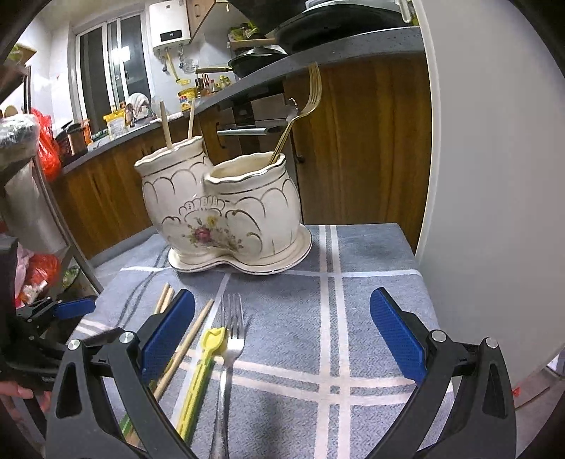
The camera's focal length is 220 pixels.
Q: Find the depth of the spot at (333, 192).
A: roughly 526mm
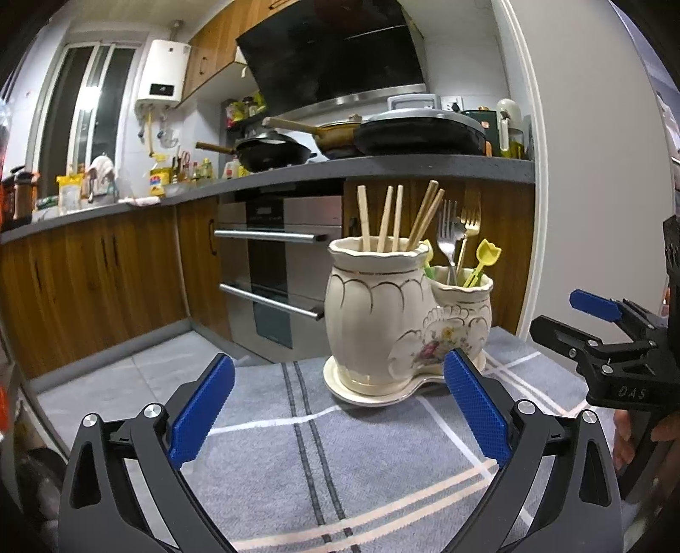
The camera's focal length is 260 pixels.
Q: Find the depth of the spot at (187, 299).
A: roughly 1304mm
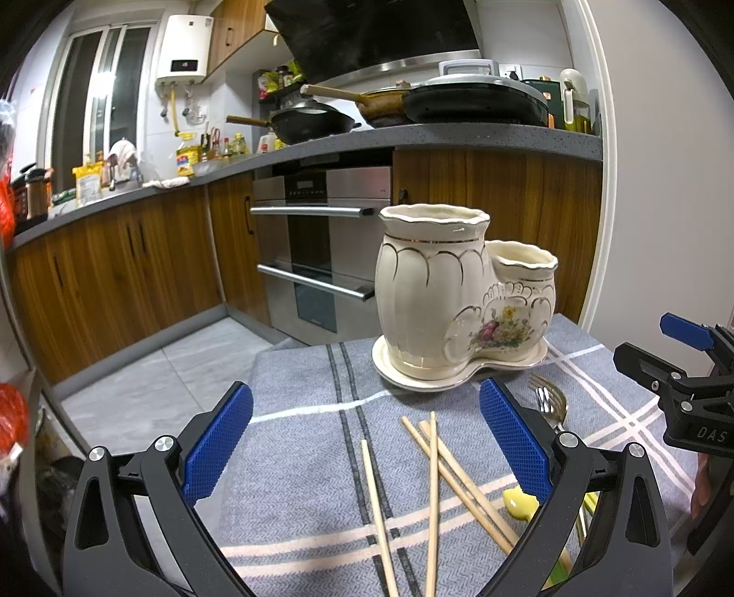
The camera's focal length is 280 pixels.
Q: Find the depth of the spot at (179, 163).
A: roughly 1267mm
